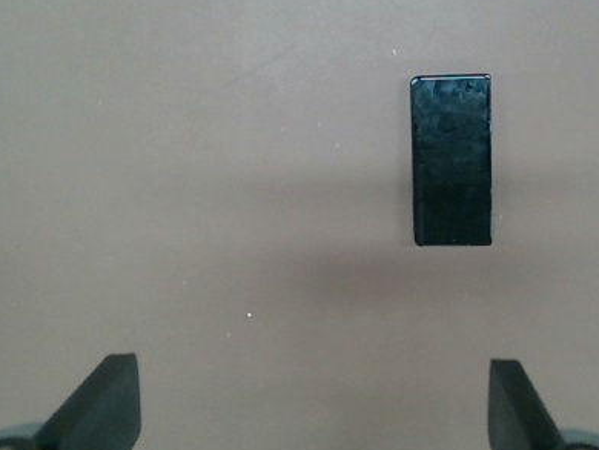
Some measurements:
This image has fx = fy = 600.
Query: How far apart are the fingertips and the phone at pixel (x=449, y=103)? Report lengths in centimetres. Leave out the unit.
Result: 39.4
